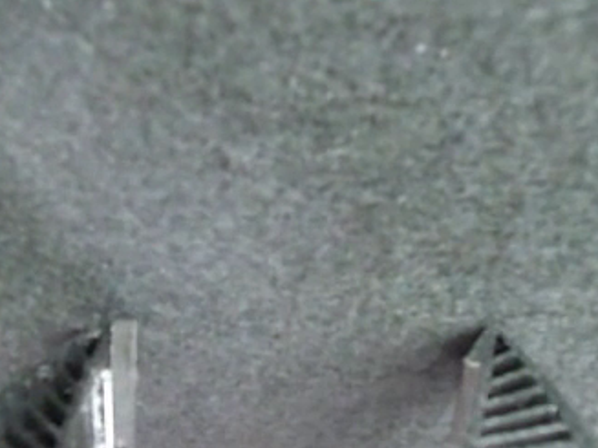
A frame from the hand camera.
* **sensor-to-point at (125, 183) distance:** 10.6 centimeters.
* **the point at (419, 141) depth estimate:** 9.7 centimeters.
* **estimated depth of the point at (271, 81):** 9.1 centimeters.
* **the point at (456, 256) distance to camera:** 10.8 centimeters.
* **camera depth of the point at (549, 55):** 9.5 centimeters.
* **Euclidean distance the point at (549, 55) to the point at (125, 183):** 5.2 centimeters.
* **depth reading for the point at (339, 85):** 9.2 centimeters.
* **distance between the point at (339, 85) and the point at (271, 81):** 0.7 centimeters.
